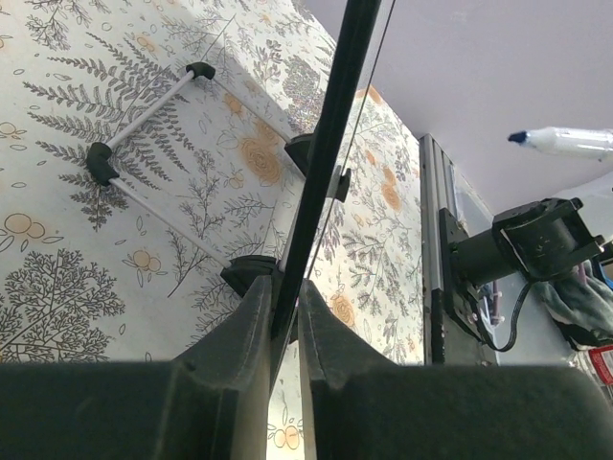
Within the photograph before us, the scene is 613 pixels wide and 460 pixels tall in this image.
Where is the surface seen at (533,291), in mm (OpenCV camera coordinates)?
(439, 120, 807)

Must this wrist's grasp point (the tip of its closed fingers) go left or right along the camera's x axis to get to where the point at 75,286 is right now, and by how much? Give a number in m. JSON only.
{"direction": "left", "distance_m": 0.101}

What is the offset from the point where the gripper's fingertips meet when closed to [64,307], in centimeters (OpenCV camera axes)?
(-10.1, 1.4, 3.1)

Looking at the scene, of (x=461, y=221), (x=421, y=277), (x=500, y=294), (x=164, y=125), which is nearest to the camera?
(x=164, y=125)

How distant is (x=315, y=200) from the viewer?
9.7cm

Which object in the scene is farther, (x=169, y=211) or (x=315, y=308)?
(x=169, y=211)

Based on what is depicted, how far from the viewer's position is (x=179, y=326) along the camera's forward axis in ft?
0.71

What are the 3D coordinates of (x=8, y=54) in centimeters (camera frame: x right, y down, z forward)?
(-16.1, -9.5, 21.6)

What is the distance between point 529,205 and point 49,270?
1.594ft

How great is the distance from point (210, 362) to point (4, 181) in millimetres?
172

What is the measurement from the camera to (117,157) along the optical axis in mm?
239

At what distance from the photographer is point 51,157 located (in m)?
0.21

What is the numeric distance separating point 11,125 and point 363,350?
0.691ft

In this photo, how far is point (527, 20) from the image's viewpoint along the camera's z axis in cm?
62.8

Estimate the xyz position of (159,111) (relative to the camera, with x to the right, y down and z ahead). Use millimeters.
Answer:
(-102, -82, 281)

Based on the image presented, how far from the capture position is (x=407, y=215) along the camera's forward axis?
52.4 cm

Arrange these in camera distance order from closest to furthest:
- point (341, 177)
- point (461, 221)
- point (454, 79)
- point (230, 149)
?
1. point (230, 149)
2. point (341, 177)
3. point (461, 221)
4. point (454, 79)

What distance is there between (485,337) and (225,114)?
0.40 meters

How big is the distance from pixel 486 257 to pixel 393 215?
0.420 ft

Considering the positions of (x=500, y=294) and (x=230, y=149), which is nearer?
(x=230, y=149)

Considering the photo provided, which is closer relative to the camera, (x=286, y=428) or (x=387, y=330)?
(x=286, y=428)

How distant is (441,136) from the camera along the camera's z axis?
2.535 feet

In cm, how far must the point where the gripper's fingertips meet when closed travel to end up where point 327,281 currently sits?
19.0

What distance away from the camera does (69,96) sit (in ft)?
0.76

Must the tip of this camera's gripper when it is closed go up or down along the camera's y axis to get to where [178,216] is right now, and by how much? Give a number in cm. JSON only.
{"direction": "up", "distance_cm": 2.9}

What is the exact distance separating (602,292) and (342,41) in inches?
36.24

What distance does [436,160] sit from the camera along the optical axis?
0.73m
